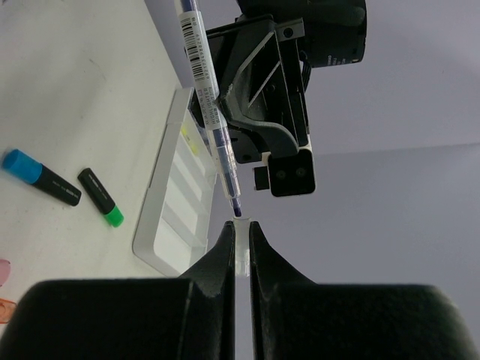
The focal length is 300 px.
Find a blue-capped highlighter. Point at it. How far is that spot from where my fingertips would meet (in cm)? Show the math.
Where the fingertips would meet: pixel (243, 220), depth ≈ 14.9 cm
Blue-capped highlighter: pixel (19, 164), depth ≈ 31.0 cm
Ahead = object depth − fingertip depth = 31.0 − 14.9 = 16.1 cm
Right of the fingertips ≈ -24.0 cm
Down from the fingertips ≈ -3.9 cm
Distance = √(ahead² + right² + down²) = √(16.1² + (-24.0)² + (-3.9)²) = 29.2 cm
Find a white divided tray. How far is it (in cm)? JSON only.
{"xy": [172, 228], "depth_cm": 68.1}
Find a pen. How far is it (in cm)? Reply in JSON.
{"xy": [192, 25], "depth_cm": 11.9}
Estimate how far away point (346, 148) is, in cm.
101.1
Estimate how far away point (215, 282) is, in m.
0.075
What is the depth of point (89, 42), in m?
0.449
